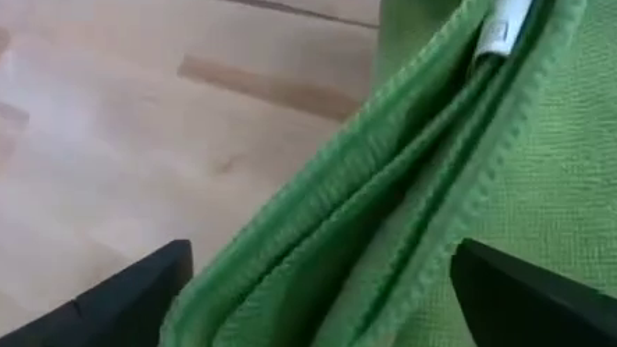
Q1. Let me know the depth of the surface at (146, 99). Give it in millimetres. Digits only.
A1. 220

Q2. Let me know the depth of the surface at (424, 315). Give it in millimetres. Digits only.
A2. 138

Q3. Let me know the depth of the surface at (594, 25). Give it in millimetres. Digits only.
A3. 156

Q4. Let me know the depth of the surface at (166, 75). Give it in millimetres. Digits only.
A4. 221

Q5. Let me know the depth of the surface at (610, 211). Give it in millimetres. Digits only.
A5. 136

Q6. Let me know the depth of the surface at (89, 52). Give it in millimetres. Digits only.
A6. 243

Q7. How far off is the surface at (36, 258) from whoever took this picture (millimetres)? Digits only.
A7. 213

